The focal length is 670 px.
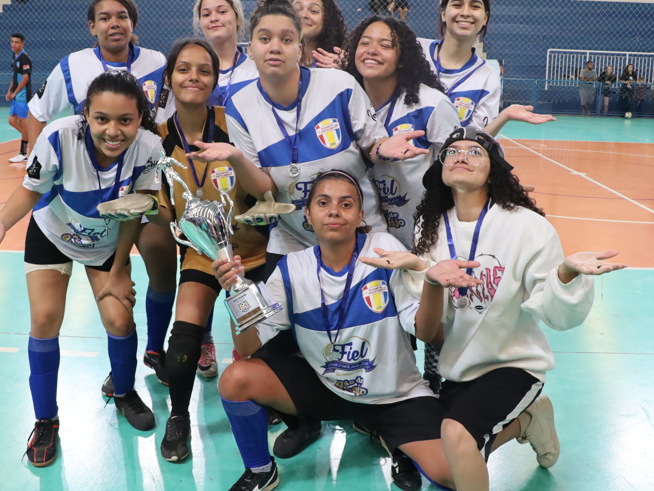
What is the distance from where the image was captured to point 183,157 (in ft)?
9.68

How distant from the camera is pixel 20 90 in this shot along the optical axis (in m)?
9.88

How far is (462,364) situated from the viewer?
2503mm

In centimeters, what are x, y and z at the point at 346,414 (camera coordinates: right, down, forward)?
(8, 69, 274)

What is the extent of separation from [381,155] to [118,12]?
1.58 metres

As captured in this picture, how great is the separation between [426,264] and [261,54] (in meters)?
1.06

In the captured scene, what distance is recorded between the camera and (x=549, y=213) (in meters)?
7.05

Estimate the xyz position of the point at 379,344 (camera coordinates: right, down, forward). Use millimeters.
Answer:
(203, 378, 2577)

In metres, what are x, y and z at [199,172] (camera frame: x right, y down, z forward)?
(-0.57, -0.32, 2.95)

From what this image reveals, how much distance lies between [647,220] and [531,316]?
4996 mm

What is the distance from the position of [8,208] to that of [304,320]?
4.21 feet

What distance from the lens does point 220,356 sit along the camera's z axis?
3.79 meters

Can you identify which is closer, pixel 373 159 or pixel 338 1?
pixel 373 159

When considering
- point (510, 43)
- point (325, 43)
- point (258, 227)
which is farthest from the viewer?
point (510, 43)

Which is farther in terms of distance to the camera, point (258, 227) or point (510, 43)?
point (510, 43)

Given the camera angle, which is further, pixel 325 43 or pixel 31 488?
pixel 325 43

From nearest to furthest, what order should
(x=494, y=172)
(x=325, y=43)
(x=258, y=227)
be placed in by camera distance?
(x=494, y=172)
(x=258, y=227)
(x=325, y=43)

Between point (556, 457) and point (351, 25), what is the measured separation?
57.0ft

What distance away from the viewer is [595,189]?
330 inches

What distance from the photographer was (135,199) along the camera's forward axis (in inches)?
103

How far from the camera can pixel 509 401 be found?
2379mm

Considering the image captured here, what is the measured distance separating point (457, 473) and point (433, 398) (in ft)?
1.33

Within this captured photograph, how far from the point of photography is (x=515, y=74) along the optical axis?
19.6 meters
